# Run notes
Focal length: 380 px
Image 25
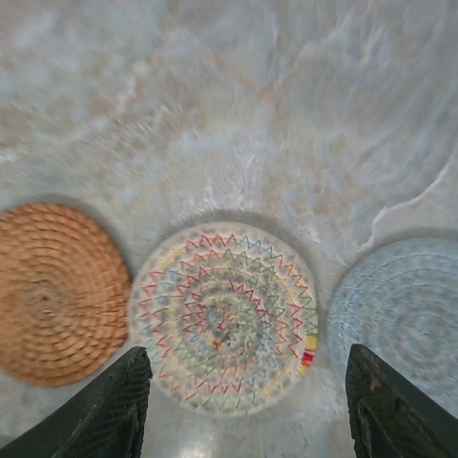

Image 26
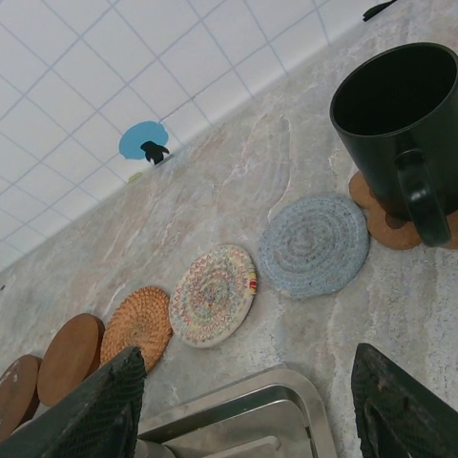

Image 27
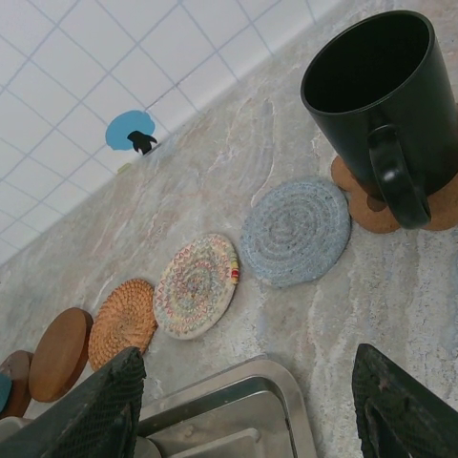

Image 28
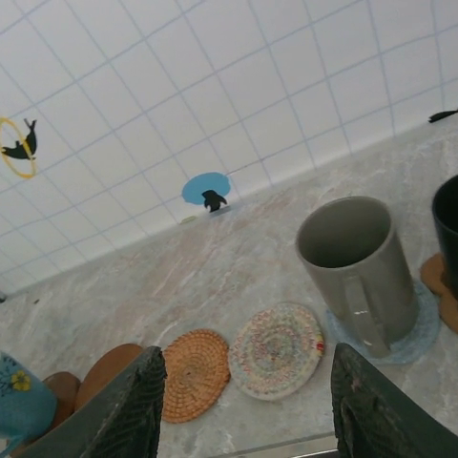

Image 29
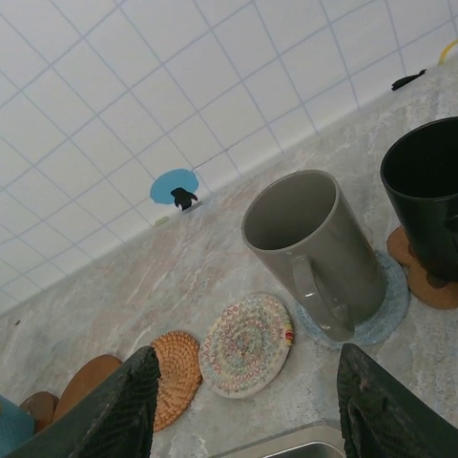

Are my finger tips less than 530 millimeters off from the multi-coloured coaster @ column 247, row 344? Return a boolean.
True
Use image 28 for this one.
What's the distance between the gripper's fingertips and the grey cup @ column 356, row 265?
189 millimeters.
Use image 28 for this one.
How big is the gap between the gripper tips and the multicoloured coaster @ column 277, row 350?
303 millimeters.
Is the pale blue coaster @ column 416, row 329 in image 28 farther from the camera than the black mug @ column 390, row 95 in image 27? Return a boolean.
True
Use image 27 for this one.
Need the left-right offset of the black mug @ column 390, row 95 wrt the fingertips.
Right 74 millimeters.
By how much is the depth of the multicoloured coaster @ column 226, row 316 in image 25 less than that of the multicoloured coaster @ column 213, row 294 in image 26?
163 millimeters.
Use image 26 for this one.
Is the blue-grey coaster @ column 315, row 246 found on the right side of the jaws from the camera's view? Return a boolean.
True
